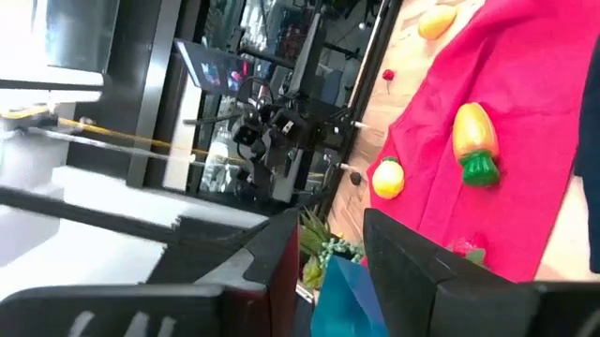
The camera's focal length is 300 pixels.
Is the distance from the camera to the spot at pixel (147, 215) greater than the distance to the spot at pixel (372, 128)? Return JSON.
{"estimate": true}
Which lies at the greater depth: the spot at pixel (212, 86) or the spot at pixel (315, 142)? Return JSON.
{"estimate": "spot at pixel (212, 86)"}
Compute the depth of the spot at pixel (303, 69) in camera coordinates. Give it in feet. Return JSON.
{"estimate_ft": 4.2}
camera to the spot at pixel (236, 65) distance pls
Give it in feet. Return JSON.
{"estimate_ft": 4.5}
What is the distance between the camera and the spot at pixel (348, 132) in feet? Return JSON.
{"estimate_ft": 2.5}
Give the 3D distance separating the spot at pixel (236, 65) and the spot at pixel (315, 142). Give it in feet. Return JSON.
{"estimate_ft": 2.7}
